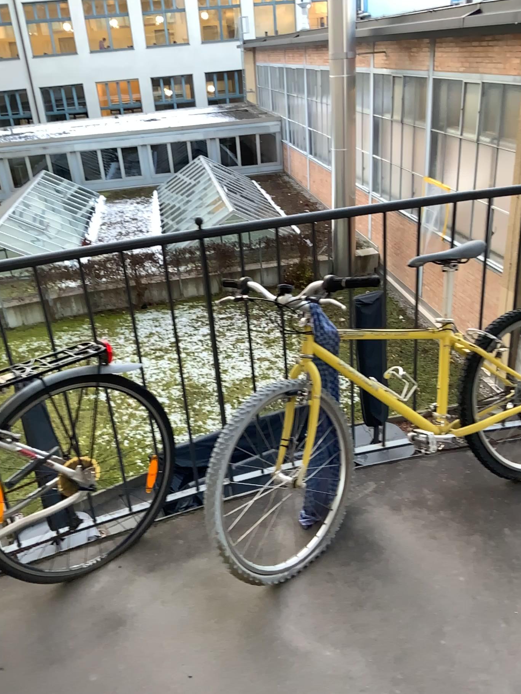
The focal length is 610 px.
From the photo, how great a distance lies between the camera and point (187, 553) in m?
2.03

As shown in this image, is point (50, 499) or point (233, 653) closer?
point (233, 653)

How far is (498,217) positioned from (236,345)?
1.03 m

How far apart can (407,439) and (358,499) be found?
14.8 inches

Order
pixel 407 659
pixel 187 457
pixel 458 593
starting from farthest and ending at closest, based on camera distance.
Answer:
pixel 187 457 > pixel 458 593 > pixel 407 659

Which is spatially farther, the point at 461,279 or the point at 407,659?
the point at 461,279

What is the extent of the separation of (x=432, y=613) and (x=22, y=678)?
3.80 feet

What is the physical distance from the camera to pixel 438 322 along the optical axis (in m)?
2.18

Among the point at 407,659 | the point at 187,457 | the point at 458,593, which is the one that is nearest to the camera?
the point at 407,659

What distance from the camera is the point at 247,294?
1946mm

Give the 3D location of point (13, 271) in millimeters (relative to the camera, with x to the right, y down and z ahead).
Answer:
(-720, -220, 1764)

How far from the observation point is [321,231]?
203 cm

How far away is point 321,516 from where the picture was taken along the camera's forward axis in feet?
7.06

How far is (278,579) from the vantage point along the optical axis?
187 cm

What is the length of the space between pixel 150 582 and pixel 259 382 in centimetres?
72

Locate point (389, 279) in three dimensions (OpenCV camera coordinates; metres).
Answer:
(0.46, -0.24, 2.18)

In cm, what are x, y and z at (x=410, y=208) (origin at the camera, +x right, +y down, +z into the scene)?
(52, -48, 211)

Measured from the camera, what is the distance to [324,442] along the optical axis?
7.09 feet

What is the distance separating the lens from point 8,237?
184 centimetres

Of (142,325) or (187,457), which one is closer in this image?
(142,325)

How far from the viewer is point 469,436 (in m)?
2.16

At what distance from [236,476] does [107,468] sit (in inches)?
18.0

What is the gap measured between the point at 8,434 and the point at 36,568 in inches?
21.2
